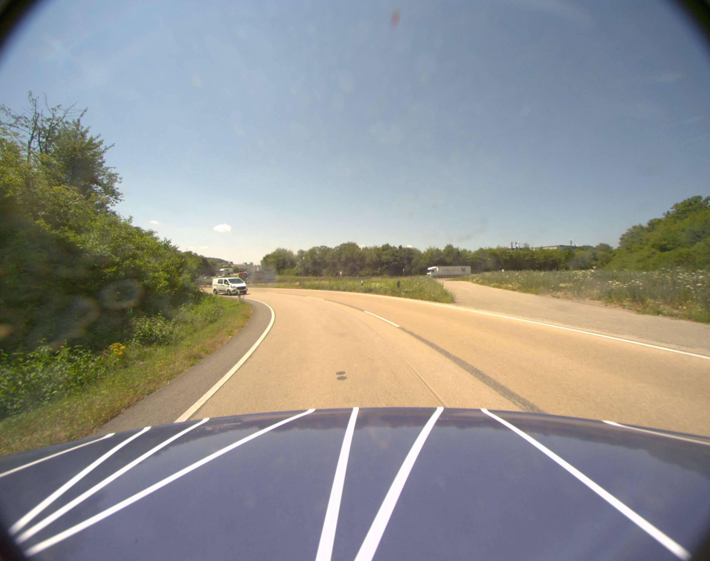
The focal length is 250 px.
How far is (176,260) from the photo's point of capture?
13.4 metres

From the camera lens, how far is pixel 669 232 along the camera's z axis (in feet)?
130

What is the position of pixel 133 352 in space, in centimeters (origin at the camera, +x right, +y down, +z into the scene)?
(-550, 171, 615)

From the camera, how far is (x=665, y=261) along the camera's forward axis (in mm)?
34237

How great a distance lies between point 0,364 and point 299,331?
19.1ft

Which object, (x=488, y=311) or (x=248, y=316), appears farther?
(x=248, y=316)

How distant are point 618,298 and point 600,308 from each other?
3.66ft

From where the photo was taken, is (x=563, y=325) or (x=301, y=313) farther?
(x=301, y=313)

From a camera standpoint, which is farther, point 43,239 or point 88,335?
point 43,239

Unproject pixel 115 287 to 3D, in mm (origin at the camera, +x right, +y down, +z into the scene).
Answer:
(-8040, 145, 8319)

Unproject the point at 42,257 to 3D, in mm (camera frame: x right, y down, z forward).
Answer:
(-7916, -654, 6290)

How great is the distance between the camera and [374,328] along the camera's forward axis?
27.4 feet

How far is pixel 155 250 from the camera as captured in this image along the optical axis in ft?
39.7

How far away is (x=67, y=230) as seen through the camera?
10.2 meters

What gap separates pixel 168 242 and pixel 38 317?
369 inches

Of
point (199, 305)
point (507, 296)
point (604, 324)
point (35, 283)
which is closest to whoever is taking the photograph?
point (35, 283)

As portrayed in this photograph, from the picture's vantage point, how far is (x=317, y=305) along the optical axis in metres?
15.4

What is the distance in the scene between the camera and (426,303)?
14.2m

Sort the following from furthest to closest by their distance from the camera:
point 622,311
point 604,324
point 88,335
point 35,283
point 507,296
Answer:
1. point 507,296
2. point 622,311
3. point 604,324
4. point 88,335
5. point 35,283

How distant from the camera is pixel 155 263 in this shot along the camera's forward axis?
12315mm

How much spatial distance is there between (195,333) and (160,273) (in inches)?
189

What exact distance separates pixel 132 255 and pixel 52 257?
6.32 feet

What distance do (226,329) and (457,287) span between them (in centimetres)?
2565
